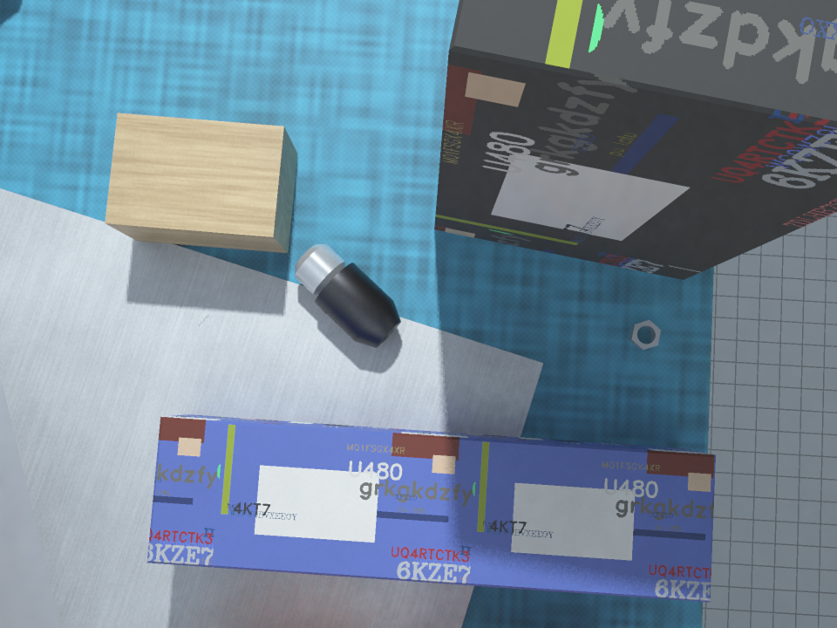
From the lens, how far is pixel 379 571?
11.42 inches

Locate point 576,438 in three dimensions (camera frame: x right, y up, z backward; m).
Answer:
(0.057, -0.045, -0.332)

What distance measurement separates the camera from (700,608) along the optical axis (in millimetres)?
328

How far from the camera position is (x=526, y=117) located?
0.626 ft

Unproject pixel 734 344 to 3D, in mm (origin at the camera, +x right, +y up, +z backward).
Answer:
(409, -39, -1188)

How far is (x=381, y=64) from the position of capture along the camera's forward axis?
1.132 feet

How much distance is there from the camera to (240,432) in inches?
11.57

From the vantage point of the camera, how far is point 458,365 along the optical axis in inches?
13.13

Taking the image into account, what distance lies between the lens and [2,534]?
0.992ft

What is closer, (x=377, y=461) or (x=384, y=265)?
(x=377, y=461)

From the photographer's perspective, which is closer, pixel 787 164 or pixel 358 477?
pixel 787 164

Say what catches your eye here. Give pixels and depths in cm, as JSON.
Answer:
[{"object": "plug", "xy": [348, 296], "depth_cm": 31.6}, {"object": "nut", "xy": [652, 329], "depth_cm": 33.2}]

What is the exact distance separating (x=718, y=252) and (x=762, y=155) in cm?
9.8

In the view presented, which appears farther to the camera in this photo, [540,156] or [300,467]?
[300,467]

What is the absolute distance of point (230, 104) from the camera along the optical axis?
344 mm

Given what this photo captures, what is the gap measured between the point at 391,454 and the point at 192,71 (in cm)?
16.4

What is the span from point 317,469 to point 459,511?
0.155 ft

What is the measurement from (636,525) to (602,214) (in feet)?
0.332
